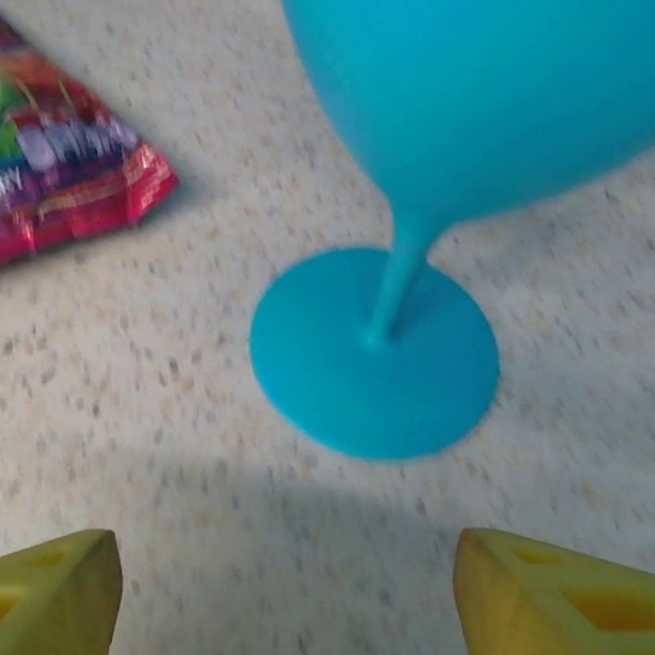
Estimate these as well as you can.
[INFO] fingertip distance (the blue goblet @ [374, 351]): 8.3 cm
